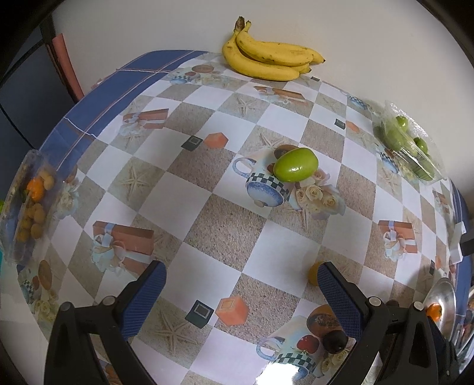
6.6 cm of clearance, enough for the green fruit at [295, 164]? yes
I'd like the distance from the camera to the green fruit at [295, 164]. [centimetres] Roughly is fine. 18
